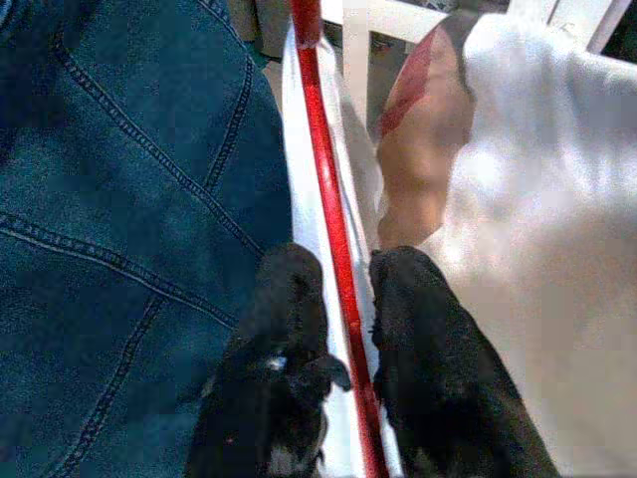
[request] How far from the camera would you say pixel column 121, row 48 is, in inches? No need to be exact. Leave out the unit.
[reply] 9
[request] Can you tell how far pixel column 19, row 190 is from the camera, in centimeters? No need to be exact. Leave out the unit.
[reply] 20
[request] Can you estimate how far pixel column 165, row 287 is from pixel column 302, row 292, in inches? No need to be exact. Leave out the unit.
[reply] 9
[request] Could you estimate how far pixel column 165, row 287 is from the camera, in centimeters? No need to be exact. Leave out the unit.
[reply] 28
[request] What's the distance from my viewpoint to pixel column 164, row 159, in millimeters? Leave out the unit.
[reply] 269
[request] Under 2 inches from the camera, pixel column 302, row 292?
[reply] no
